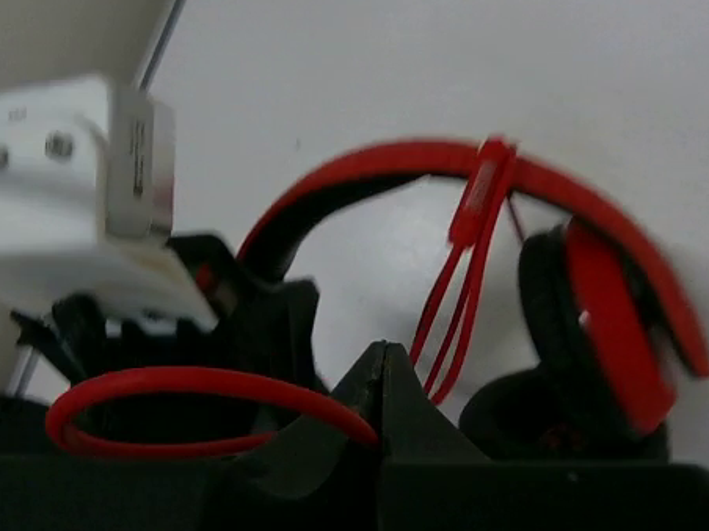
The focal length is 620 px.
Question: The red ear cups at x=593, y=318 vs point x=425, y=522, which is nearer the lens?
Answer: Point x=425, y=522.

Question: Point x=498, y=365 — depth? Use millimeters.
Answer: ~348 millimeters.

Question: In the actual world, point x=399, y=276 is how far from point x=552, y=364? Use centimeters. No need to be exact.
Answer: ~16 centimeters.

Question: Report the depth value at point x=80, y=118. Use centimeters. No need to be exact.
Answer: ~15 centimeters.

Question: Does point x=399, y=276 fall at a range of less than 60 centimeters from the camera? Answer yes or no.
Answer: Yes.

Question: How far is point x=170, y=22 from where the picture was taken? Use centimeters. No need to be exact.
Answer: ~51 centimeters.

